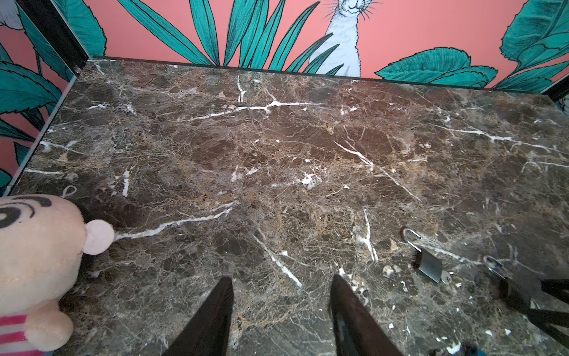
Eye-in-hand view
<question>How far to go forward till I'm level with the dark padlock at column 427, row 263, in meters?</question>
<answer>0.13</answer>
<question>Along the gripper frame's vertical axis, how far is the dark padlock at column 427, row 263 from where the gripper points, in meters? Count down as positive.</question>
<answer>0.14</answer>
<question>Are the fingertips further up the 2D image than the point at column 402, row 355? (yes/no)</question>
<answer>yes</answer>
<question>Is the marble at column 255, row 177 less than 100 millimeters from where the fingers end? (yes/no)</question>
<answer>no</answer>
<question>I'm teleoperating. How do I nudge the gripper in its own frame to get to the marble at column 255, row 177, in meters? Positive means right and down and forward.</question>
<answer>(-0.03, 0.06, 0.22)</answer>
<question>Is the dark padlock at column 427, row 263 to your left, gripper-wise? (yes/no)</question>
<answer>no</answer>
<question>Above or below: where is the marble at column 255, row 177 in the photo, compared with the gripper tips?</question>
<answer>above</answer>
